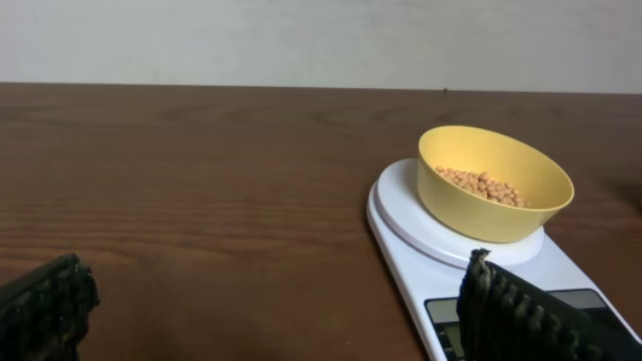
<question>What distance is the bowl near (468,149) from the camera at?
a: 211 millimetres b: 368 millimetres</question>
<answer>b</answer>
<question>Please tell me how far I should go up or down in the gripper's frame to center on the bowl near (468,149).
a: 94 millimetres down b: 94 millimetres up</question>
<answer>a</answer>
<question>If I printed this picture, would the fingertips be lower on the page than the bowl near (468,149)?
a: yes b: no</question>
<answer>a</answer>
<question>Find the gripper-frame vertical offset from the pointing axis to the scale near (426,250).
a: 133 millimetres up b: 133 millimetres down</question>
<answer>b</answer>
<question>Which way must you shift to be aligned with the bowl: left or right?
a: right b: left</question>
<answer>a</answer>
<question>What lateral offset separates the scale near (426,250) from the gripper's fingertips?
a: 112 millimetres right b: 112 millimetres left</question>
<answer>a</answer>
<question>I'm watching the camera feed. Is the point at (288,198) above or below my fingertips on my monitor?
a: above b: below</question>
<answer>a</answer>
